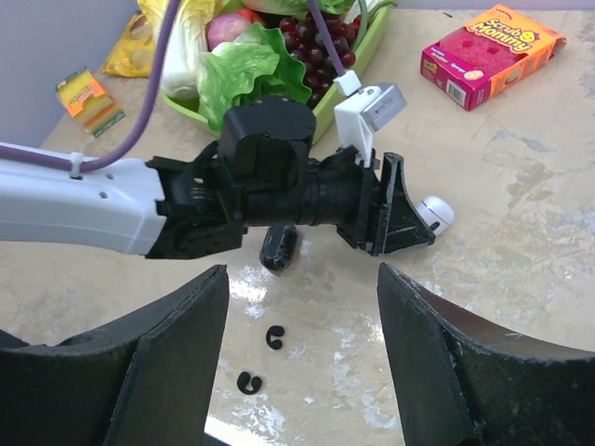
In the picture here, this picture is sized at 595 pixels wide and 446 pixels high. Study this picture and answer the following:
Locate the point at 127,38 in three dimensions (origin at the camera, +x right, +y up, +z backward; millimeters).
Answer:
(-359, 386, -733)

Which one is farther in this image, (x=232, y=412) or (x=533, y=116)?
(x=533, y=116)

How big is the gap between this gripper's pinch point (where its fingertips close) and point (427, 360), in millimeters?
70

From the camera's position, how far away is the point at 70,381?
50 mm

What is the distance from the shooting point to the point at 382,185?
0.34 meters

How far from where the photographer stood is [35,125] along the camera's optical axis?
0.69 m

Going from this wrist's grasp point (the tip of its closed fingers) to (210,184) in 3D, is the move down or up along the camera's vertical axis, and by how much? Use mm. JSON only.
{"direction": "up", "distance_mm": 53}

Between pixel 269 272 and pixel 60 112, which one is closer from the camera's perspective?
pixel 269 272

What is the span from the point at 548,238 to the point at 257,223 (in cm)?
32.1

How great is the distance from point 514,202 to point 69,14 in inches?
34.10

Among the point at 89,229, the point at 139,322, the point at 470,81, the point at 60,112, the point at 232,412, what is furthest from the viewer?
the point at 60,112

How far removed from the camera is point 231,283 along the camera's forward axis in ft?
1.53

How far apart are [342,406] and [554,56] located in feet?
1.78

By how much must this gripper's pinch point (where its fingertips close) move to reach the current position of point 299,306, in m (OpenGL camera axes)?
(-0.005, -0.074, -0.282)

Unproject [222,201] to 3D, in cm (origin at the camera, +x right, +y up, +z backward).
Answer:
(-6.4, 2.2, -28.7)

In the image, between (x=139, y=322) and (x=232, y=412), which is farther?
(x=232, y=412)

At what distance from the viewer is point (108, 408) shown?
0.199ft

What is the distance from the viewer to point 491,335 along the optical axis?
0.07 meters

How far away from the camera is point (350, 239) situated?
37.2 cm

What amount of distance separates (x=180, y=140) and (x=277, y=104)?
378 millimetres

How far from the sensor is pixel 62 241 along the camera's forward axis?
0.796 feet

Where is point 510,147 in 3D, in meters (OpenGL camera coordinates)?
(0.261, 0.103, -0.460)

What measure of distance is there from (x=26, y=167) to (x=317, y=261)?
307 millimetres

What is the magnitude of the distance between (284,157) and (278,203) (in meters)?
0.05

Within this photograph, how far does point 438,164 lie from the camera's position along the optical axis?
1.552 ft

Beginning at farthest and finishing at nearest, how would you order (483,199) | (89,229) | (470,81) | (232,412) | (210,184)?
(470,81)
(483,199)
(232,412)
(210,184)
(89,229)

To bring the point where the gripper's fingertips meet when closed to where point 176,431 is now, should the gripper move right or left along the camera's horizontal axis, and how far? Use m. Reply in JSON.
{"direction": "left", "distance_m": 0.030}
